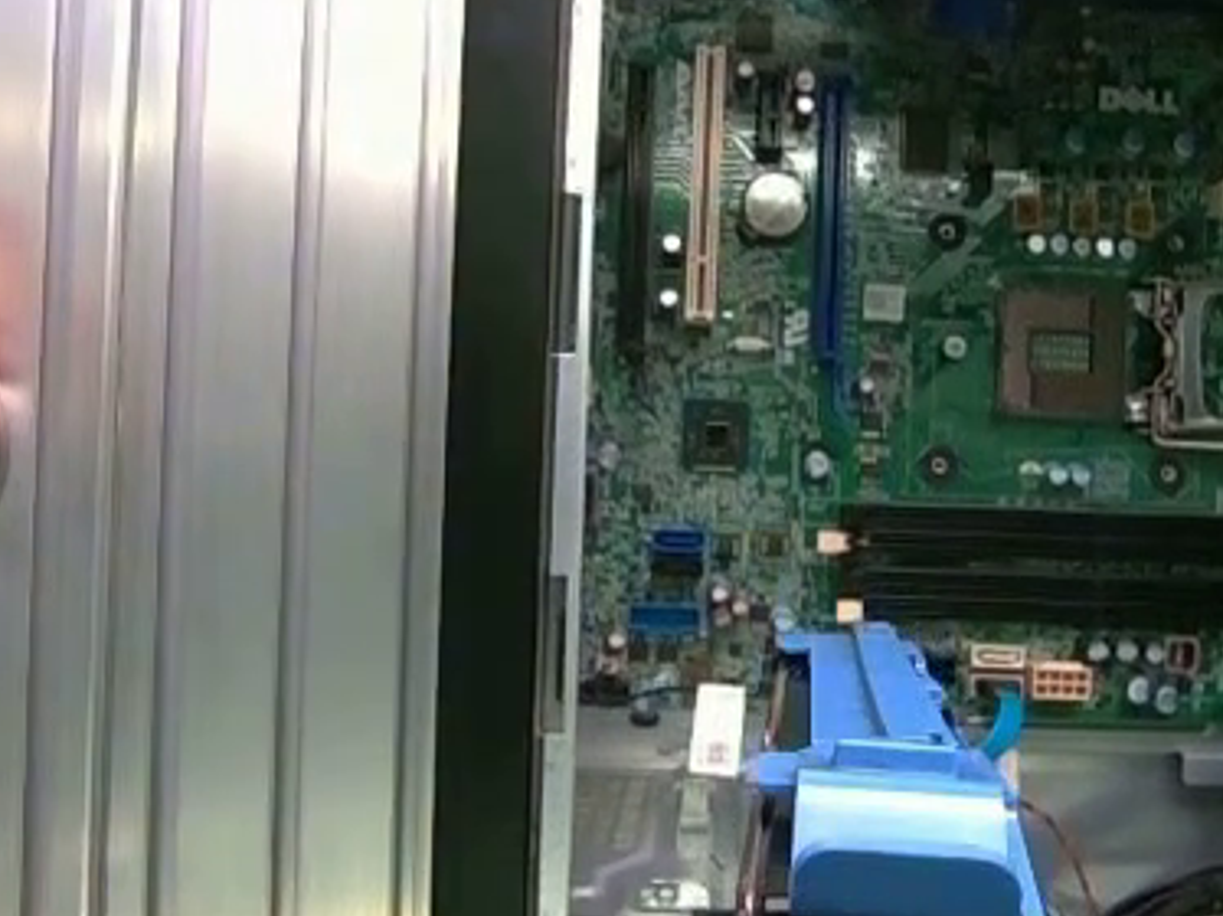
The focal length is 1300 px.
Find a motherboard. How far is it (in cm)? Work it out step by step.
Position in the image: (976, 345)
Opposite edges: (959, 696), (987, 39)
Apparent size = sqrt((987 - 959)^2 + (696 - 39)^2) = 658 px
True size ≈ 21.4 cm
Distance = focal length * true size / apparent size = 1300 * 21.4 / 658 = 42.3 cm
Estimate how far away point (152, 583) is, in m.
0.419
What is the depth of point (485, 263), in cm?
25.4
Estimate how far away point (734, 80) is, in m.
0.413
